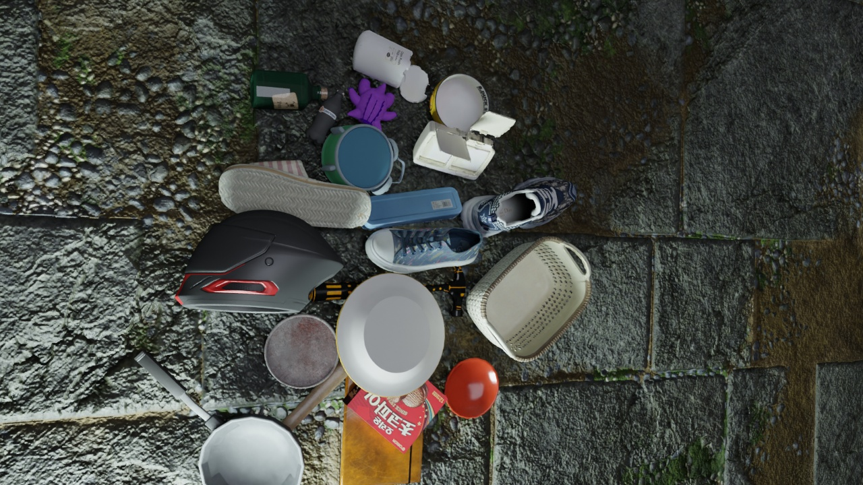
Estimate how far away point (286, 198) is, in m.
1.067
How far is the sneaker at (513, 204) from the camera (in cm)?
125.0
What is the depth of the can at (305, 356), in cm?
110.5
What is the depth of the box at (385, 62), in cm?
116.8
